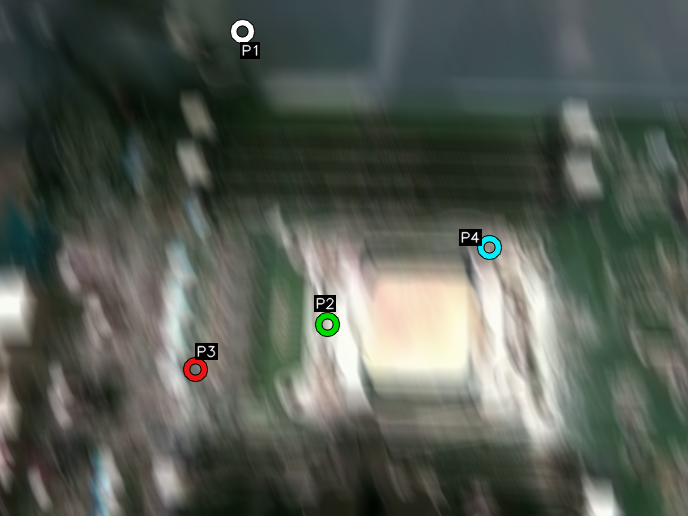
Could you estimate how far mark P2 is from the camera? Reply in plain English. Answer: From the lens, mark P2 is about 0.186 m away.
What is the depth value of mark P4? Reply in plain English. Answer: Mark P4 has a depth from the camera of 0.193 m.
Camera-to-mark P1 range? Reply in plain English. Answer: The z-distance from the camera to mark P1 is 0.166 m.
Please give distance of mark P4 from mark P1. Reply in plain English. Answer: The straight-line distance between mark P4 and mark P1 is 0.120 m.
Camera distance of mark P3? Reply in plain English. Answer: Mark P3 sits 0.187 m from the camera.
